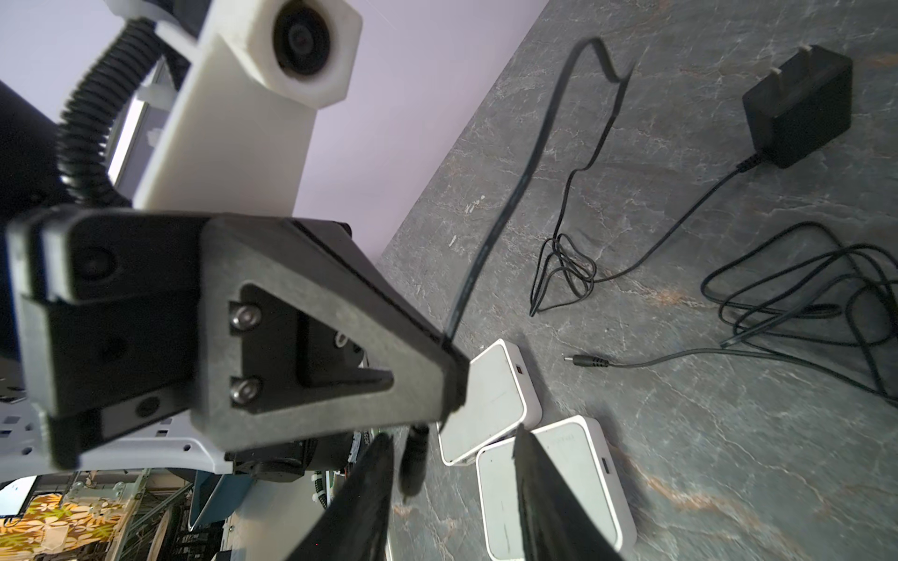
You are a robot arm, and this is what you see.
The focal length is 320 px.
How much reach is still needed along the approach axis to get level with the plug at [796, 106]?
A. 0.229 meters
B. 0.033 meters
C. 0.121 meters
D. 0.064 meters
C
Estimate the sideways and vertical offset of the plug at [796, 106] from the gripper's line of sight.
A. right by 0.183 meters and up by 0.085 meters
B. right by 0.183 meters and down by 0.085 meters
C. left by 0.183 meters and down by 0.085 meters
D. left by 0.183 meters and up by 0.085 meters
A
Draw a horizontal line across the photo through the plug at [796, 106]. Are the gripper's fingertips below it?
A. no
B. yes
B
